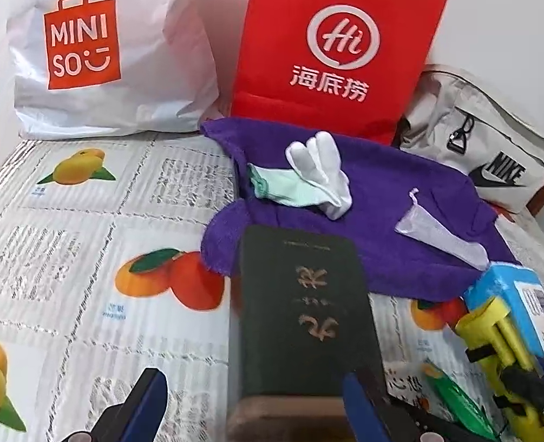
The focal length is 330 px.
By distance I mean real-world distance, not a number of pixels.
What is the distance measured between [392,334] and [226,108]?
1.117 ft

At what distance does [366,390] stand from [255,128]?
0.329 meters

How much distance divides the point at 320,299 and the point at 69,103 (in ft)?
1.065

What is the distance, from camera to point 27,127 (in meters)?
0.325

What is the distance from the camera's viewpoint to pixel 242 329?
6.24 inches

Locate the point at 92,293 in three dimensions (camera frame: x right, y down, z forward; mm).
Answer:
(-129, 48, 211)

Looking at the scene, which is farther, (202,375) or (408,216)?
(408,216)

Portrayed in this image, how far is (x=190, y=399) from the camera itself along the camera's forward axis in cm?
17.5

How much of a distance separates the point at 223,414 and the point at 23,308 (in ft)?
0.536

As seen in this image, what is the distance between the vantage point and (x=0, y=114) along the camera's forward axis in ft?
1.449

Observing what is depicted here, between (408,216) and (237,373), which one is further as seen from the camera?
(408,216)

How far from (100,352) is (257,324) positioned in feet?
0.362

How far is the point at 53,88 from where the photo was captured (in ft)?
0.919

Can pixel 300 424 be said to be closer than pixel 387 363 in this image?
Yes

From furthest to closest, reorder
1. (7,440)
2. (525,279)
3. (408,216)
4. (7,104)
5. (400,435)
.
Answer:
(7,104) → (408,216) → (525,279) → (7,440) → (400,435)

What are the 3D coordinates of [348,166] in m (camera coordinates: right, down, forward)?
(0.096, -0.072, 0.414)

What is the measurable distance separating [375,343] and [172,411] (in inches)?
4.93

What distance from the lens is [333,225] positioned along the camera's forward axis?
313 millimetres

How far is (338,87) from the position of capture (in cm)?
39.5

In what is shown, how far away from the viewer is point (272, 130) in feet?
1.253

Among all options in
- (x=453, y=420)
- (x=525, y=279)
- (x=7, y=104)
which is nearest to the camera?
(x=453, y=420)

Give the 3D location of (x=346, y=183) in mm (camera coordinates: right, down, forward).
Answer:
(79, -41, 349)

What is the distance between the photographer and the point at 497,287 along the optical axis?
0.251 meters
